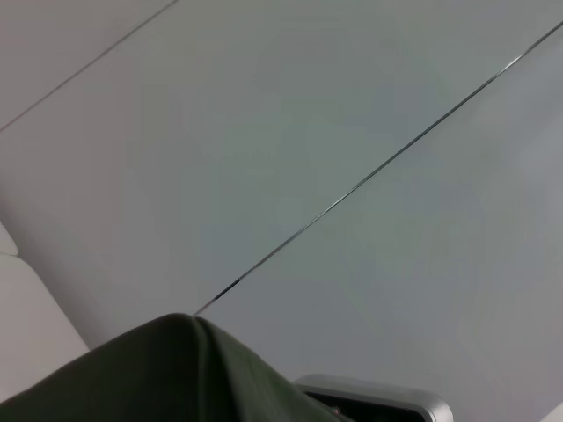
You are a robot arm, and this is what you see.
Checking: how far is the spot at pixel 427,239 from my camera right now (inches)?
About 29.9 inches.
What distance is there between the spot at pixel 65,284 and the spot at pixel 495,259 (inches)?
About 23.8 inches.
Taking 40 inches as the threshold, is the spot at pixel 205,38 beyond it from the camera?
No.
how far away is the spot at pixel 63,13 from the camera in this shot
Give it in inches.
About 32.6 inches.
Camera distance of the spot at pixel 290,27 (inches)?
About 32.1 inches.
